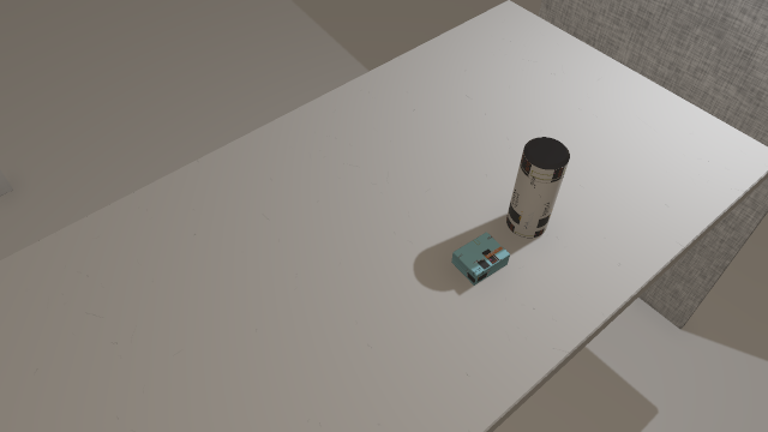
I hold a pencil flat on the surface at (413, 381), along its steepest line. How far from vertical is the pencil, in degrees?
90
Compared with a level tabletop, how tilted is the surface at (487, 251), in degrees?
0
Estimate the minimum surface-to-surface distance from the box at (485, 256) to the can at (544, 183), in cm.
3.9
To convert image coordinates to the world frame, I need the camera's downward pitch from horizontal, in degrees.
50
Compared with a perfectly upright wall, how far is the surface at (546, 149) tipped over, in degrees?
90
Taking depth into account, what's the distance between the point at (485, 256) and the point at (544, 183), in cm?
11.3
